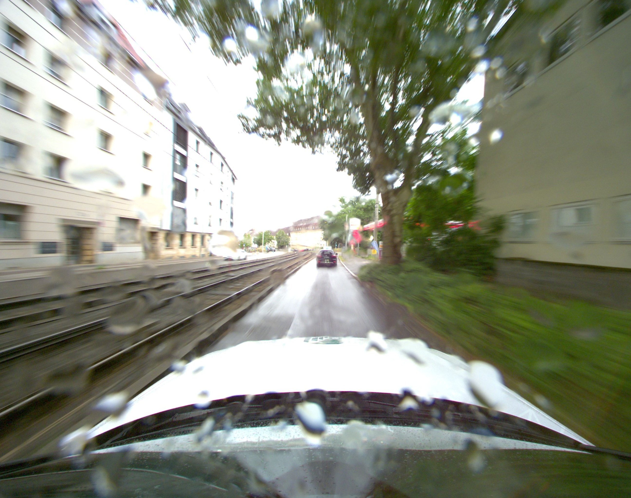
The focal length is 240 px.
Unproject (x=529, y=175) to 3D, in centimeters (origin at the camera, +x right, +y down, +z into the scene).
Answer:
(771, -262, 869)

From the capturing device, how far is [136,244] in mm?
20827

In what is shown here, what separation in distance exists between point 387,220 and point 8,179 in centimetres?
1913

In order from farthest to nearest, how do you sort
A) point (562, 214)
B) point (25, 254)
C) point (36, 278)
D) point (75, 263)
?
point (75, 263), point (25, 254), point (36, 278), point (562, 214)

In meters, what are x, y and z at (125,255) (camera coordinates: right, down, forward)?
(-16.22, 0.65, 19.70)

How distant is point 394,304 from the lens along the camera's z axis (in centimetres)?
590

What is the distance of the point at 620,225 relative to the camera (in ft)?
20.7

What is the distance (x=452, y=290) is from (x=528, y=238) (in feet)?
22.9

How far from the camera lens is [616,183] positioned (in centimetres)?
630

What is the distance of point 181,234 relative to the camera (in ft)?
93.7

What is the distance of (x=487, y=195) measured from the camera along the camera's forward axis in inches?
420

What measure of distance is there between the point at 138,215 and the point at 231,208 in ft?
94.1

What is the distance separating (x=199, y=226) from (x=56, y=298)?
27011mm

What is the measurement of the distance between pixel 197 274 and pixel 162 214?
14986 millimetres

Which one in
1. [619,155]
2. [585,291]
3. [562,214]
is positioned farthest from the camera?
[562,214]

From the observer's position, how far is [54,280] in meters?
10.9

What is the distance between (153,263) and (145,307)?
17523mm

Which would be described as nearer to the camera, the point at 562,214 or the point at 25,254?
the point at 562,214

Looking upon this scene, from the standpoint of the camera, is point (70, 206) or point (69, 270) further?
point (70, 206)

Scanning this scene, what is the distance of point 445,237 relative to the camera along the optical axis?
11600 mm

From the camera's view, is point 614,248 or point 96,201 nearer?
point 614,248

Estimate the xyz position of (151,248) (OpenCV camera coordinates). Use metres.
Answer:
(-16.69, 0.05, 23.41)

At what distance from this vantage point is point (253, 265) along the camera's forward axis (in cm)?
2011
